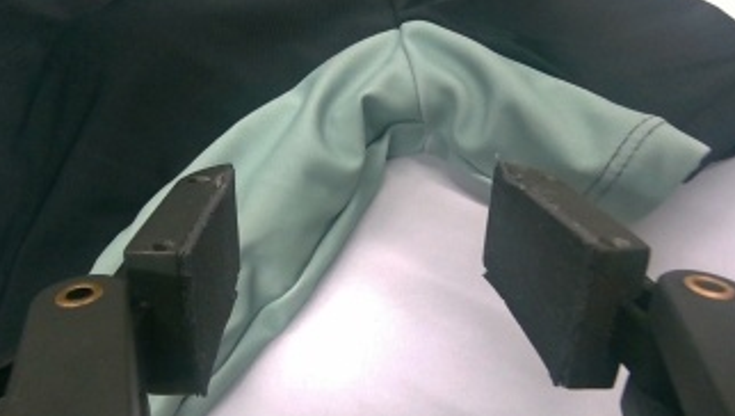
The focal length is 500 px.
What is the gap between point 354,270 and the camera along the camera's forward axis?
15.6cm

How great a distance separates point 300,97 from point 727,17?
13.4 centimetres

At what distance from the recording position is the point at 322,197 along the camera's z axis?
145mm

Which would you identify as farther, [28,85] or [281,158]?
[28,85]

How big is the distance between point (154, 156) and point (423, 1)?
11.1 cm

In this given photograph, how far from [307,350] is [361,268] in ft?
0.099

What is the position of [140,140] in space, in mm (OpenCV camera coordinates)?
(-74, -22, 157)

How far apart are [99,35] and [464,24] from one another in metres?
0.132

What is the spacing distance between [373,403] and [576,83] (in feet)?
0.378

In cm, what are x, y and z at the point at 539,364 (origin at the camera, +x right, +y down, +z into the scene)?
(4.6, 4.3, 13.8)

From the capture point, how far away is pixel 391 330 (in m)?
0.147

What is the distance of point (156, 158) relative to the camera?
6.10 inches

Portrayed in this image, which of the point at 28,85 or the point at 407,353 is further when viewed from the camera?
the point at 28,85

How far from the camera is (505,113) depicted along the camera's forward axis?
14.1cm

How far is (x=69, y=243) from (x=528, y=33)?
170 millimetres

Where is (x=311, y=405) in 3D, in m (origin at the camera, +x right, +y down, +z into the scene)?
(-0.016, 0.057, 0.141)

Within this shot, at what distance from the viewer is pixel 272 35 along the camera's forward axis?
0.162 m

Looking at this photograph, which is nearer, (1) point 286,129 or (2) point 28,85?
(1) point 286,129

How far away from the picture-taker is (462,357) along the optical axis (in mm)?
142

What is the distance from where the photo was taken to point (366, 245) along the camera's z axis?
159 mm

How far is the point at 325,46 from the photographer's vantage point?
0.531ft
